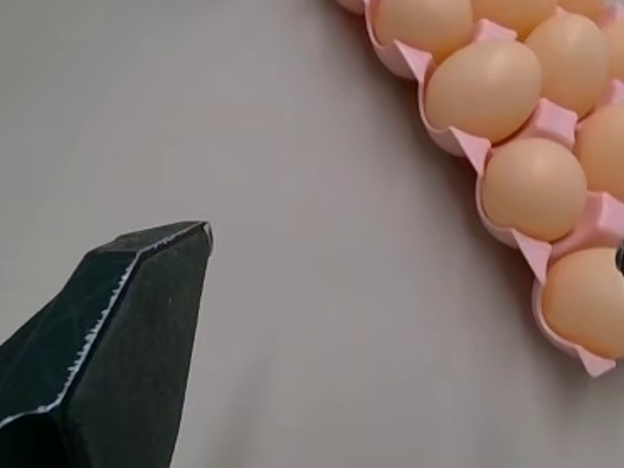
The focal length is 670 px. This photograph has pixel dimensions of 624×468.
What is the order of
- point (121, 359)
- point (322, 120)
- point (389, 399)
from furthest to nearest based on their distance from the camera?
point (322, 120)
point (389, 399)
point (121, 359)

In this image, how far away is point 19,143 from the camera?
241mm

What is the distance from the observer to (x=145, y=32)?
0.276 metres

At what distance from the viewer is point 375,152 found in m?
0.272

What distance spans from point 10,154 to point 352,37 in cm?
15.1

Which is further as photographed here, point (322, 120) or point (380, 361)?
point (322, 120)

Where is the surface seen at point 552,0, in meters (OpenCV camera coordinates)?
(0.105, -0.102, 0.278)

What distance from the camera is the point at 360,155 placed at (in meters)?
0.269

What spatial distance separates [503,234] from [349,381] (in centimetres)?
7.6

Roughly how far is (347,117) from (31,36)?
0.417 feet

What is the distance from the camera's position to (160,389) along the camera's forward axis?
8.3 centimetres

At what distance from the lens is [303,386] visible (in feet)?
0.701

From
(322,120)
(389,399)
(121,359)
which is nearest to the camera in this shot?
(121,359)

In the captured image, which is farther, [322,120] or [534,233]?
[322,120]

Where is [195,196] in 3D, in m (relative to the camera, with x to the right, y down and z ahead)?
(-0.041, -0.014, 0.242)

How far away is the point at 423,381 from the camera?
22.4 centimetres

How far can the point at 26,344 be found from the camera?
0.215 ft

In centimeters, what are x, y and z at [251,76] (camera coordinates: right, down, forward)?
(-2.5, -6.5, 27.6)

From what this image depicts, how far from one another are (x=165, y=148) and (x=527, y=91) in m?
0.137

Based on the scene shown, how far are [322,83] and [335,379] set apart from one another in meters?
0.130

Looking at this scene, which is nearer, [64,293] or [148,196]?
[64,293]

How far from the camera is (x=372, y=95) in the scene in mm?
288

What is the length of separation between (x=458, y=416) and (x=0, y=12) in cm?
23.0
